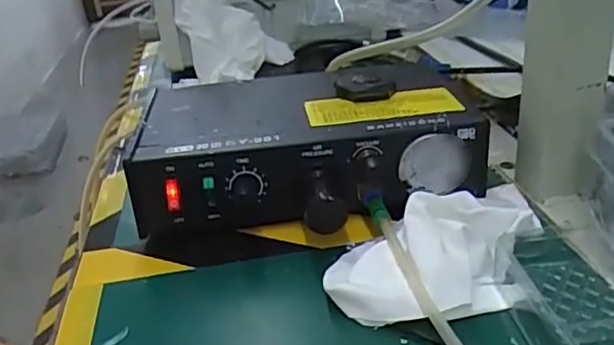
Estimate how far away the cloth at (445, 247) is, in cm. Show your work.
Edge pixels: (323, 286), (540, 223)
Actual size ≈ 12.7 cm
Apparent size = √((540 − 323)² + (286 − 223)²) = 226 px
Focal length ≈ 610 px
Distance from the camera = focal length × actual size ÷ apparent size = 610 × 12.7 ÷ 226 = 34.3 cm
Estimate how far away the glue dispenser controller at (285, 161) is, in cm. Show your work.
Edge pixels: (125, 174), (490, 133)
Actual size ≈ 27.5 cm
Apparent size = √((490 − 125)² + (174 − 133)²) = 367 px
Distance from the camera = focal length × actual size ÷ apparent size = 610 × 27.5 ÷ 367 = 45.7 cm
